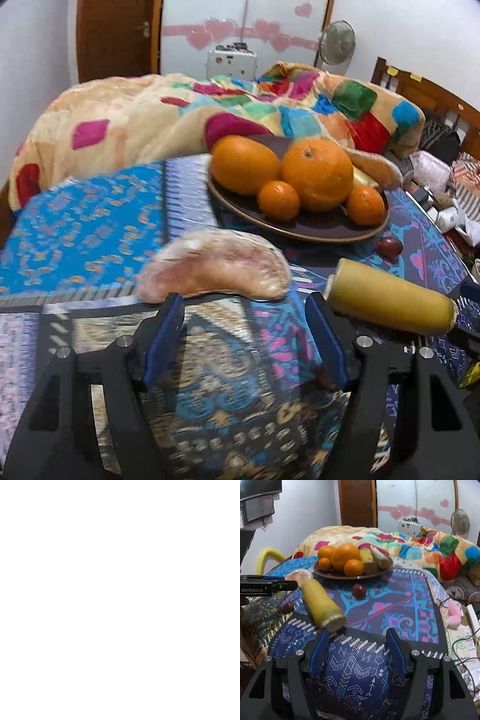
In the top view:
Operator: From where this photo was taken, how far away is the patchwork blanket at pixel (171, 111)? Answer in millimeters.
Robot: 442 millimeters.
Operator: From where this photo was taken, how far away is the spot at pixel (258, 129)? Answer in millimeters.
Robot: 416 millimeters.
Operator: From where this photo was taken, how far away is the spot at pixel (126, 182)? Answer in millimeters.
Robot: 225 millimeters.
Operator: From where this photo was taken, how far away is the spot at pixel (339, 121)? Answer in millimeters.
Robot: 524 millimeters.
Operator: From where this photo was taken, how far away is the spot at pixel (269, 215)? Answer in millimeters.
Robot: 175 millimeters.
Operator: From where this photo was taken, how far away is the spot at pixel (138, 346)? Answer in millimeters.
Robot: 72 millimeters.
